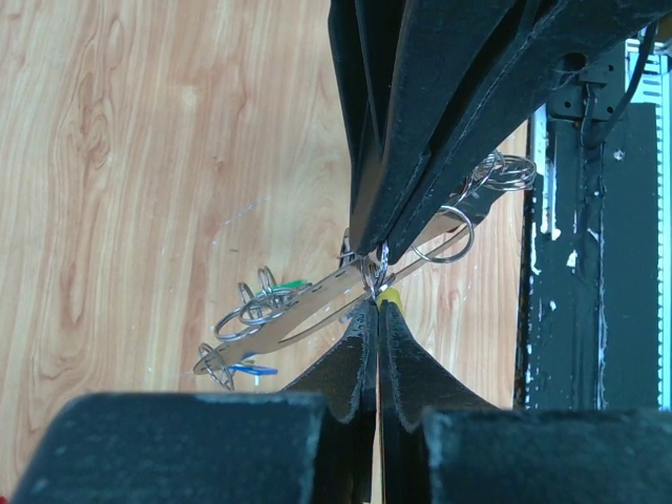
**I want to know how far the spot at pixel [579, 148] is from the camera.
A: 39 cm
B: 70 cm**
A

**I want to know how far the spot at pixel [41, 276] is from the camera.
A: 23 cm
B: 38 cm**
B

**I want to know how far the spot at pixel [282, 266] is from the camera.
A: 17 cm
B: 38 cm**
B

**I want to know how far the spot at pixel [158, 295] is from the camera.
A: 66 cm
B: 22 cm
C: 12 cm
D: 38 cm**
D

